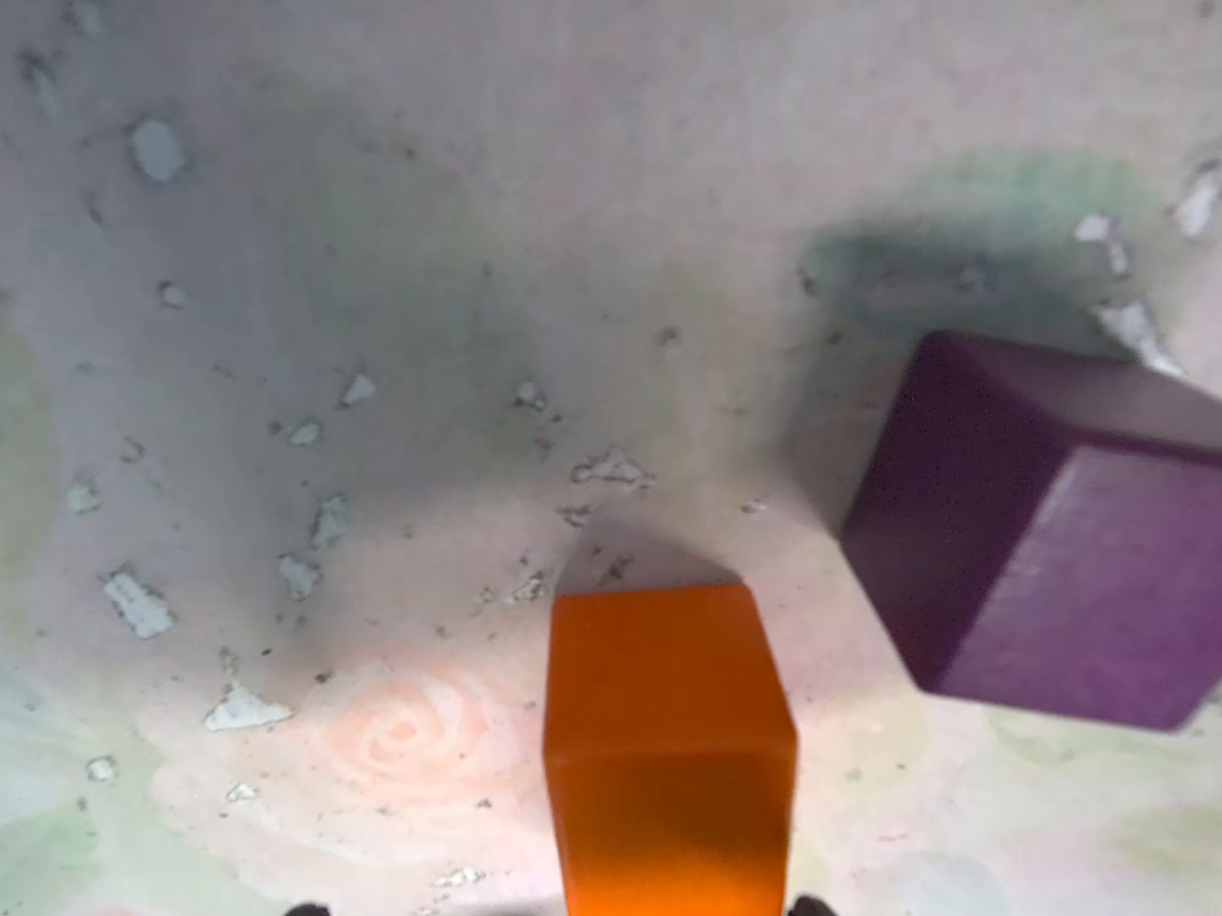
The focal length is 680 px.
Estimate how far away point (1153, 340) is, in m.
0.08
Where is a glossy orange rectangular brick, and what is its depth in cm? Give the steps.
Pixel: (662, 821)
Edges: (553, 809), (791, 802)
Apparent span = √((791 - 553)² + (809 - 802)²) = 238 px
Actual span ≈ 2.8 cm
Depth = focal length × actual span / apparent span = 680 × 2.8 / 238 = 8.0 cm
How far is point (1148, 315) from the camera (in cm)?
7.7
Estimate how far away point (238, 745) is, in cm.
12.1
